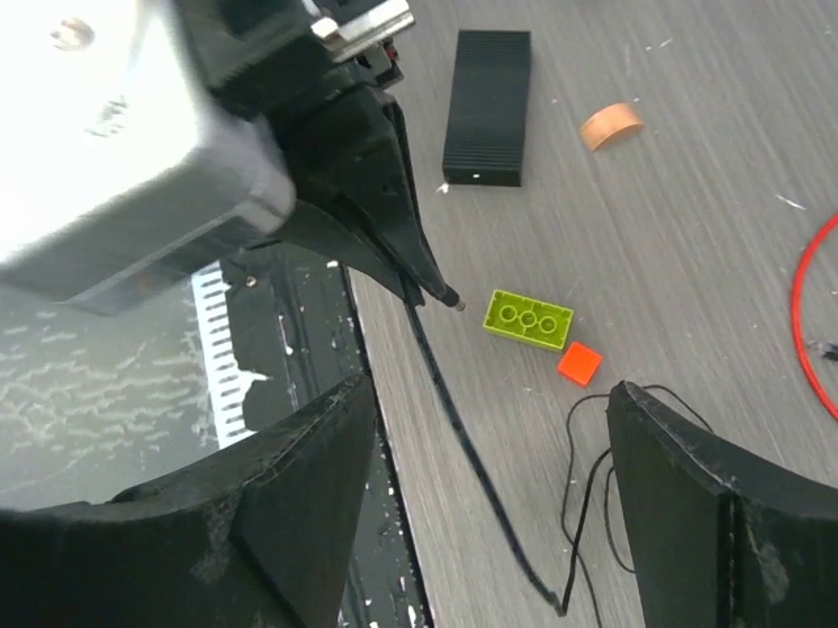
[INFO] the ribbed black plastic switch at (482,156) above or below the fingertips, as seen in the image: above
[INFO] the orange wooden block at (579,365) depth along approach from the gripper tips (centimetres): 16.5
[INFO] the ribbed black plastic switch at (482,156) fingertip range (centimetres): 35.8
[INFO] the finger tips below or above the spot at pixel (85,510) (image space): above
